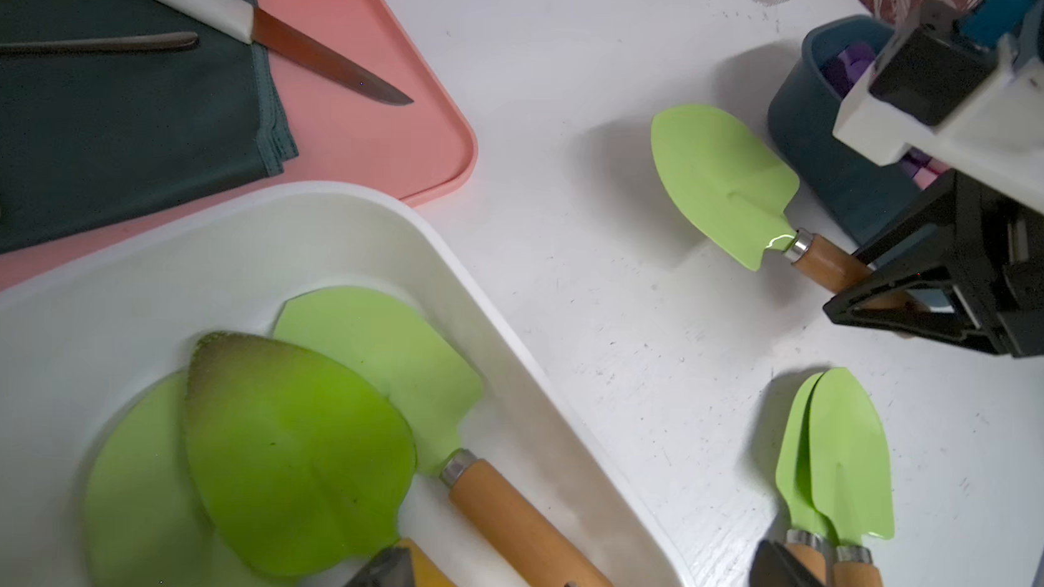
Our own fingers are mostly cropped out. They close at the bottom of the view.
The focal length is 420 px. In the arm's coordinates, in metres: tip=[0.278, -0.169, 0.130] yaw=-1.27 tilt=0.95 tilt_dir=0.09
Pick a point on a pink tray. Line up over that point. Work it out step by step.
Pink tray: pixel (405, 151)
Going straight down, the gripper lands at: (523, 553)
Error right in the picture ≈ -0.082 m
Error up in the picture ≈ 0.209 m
Picture right, in the arm's axes = (cos(yaw), sin(yaw)) = (cos(-1.27), sin(-1.27)) = (0.296, -0.955)
Picture up, in the arm's axes = (-sin(yaw), cos(yaw)) = (0.955, 0.296)
Move = error right × picture right + error up × picture up = -0.082 × (0.296, -0.955) + 0.209 × (0.955, 0.296) = (0.175, 0.140) m
New position = tip + move = (0.278, -0.169) + (0.175, 0.140) = (0.453, -0.029) m
Length of the move = √(0.175² + 0.140²) = 0.224 m
Already lined up (within 0.02 m)? 0.224 ≥ 0.02, so no
